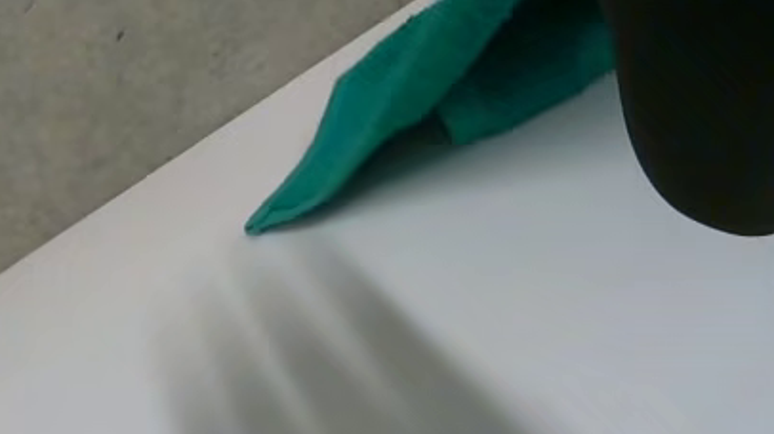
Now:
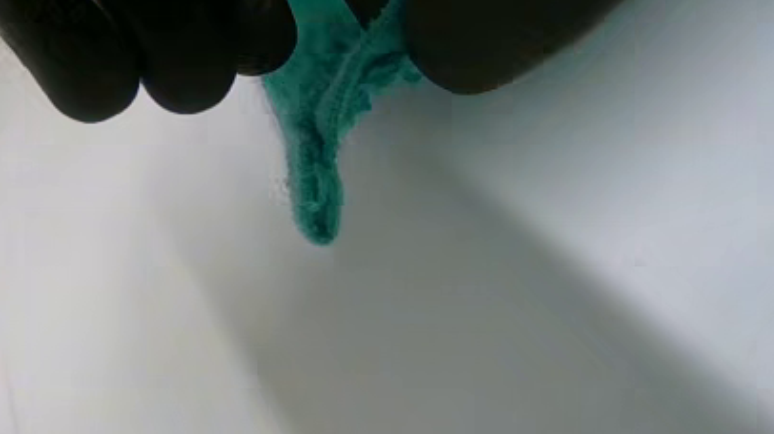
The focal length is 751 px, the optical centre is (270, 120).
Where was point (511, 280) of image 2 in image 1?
out of view
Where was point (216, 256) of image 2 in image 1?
out of view
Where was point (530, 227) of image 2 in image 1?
out of view
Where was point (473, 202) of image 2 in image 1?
out of view
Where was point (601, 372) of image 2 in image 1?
out of view
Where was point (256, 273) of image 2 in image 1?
out of view
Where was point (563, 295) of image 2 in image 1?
out of view
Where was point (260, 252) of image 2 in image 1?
out of view
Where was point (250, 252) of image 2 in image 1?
out of view
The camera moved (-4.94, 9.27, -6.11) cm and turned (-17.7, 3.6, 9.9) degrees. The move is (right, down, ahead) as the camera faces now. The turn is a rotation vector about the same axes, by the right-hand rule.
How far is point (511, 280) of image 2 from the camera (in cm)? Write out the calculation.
Match in image 1: out of view, so can't triangulate
Estimated depth ≈ 20.1 cm
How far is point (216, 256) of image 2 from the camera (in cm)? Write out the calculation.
Match in image 1: out of view, so can't triangulate
Estimated depth ≈ 28.1 cm
